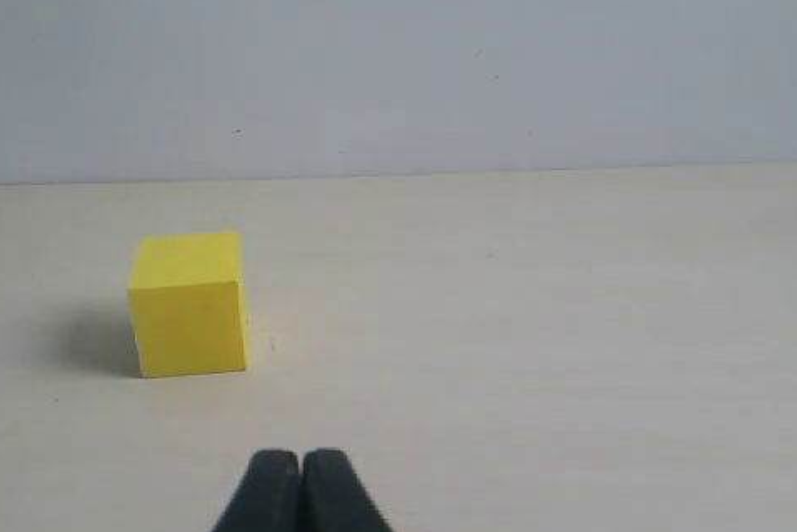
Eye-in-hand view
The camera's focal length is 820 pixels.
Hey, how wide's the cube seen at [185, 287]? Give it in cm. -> ~5.8 cm.
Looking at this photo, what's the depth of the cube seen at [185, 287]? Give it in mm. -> ~416 mm.
